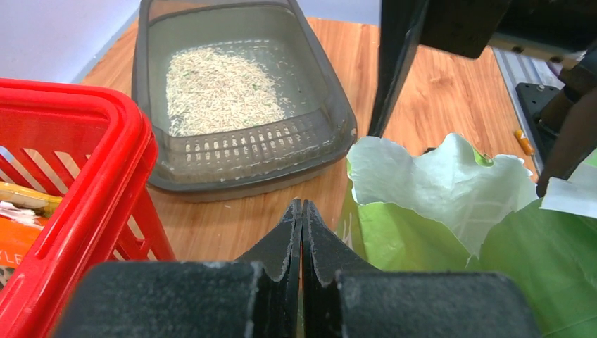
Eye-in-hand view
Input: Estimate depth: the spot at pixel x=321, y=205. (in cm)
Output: 37.7 cm.
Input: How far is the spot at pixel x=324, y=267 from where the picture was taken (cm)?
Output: 7.5 cm.
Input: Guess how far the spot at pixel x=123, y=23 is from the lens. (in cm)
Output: 60.3 cm.
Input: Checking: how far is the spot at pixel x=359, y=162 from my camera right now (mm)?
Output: 141 mm.
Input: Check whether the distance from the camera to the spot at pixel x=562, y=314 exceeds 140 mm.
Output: No.
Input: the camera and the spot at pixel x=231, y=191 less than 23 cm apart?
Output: No.
